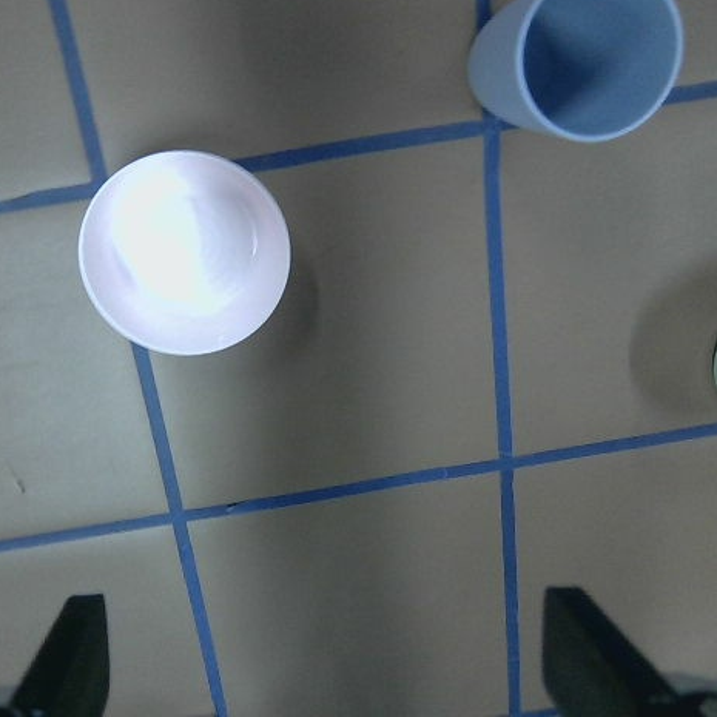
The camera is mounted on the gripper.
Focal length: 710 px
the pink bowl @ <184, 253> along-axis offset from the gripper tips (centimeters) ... 30.2
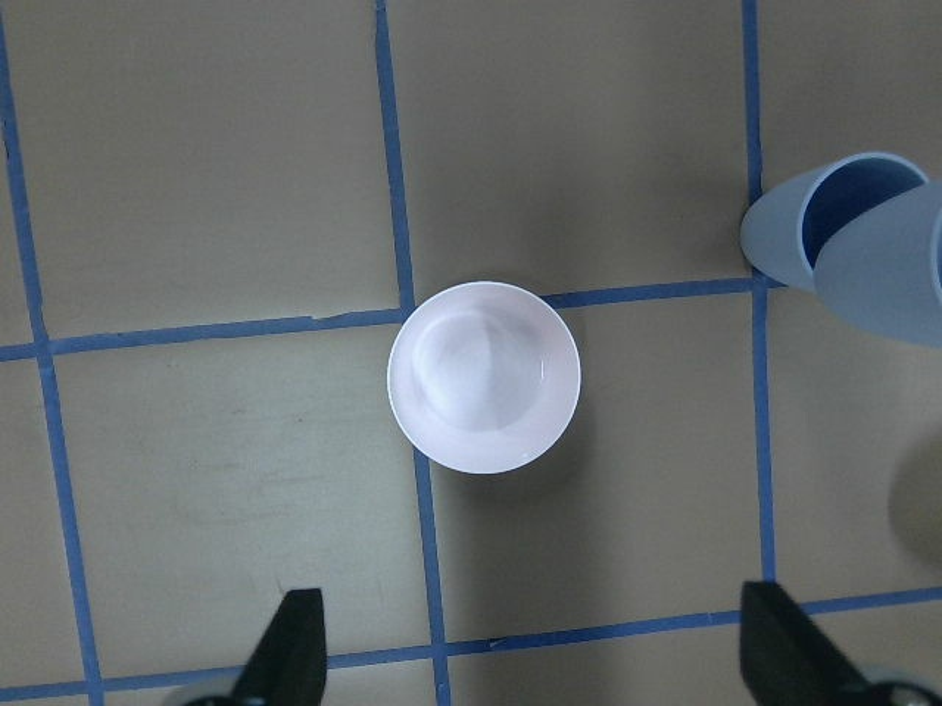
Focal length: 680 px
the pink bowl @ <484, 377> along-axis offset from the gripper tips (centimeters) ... 30.5
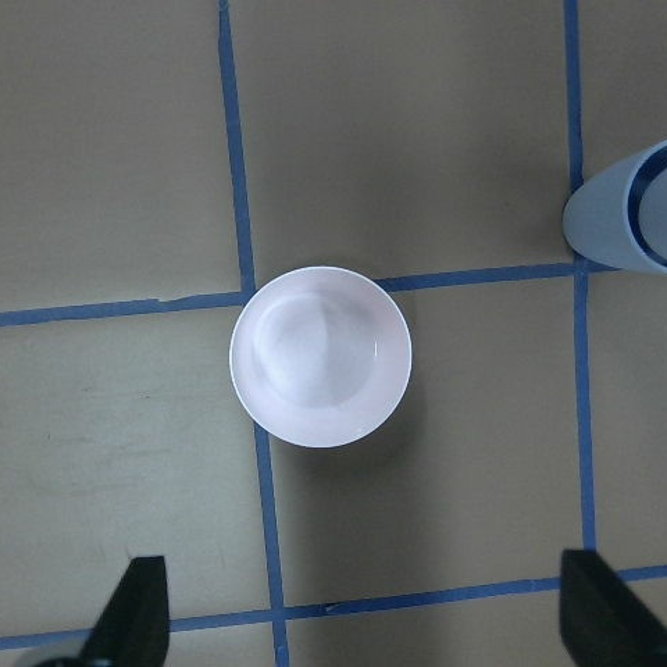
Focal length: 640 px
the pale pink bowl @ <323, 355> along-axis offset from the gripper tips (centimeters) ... 30.6
